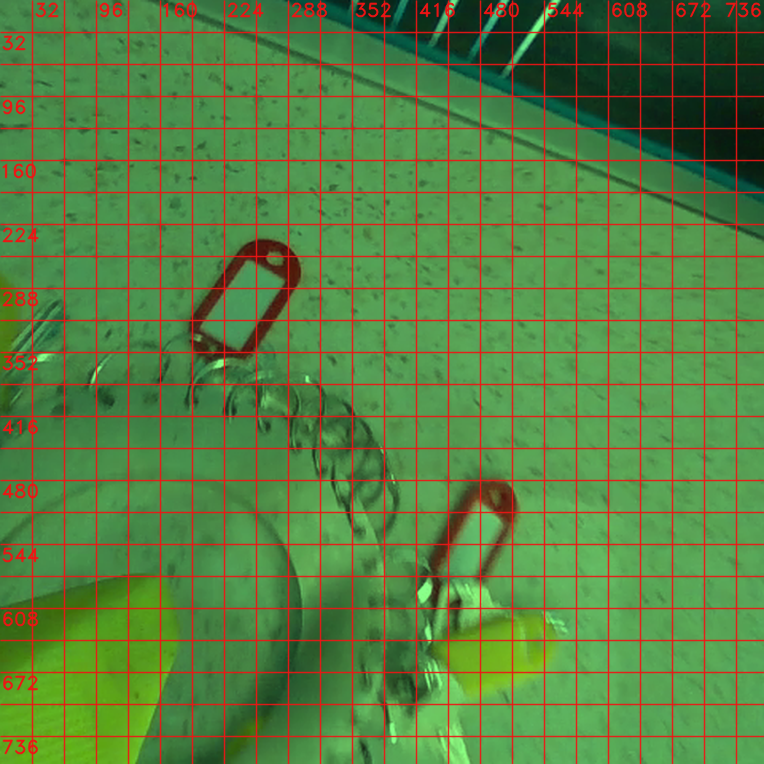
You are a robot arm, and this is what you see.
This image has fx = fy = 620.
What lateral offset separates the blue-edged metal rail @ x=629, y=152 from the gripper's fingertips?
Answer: right: 74 millimeters
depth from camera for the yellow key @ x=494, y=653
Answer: 213 millimeters
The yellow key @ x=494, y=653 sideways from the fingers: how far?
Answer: right: 6 millimeters
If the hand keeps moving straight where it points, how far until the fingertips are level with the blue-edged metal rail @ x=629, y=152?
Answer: 260 millimeters
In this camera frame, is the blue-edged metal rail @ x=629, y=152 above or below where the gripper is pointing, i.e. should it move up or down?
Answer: up
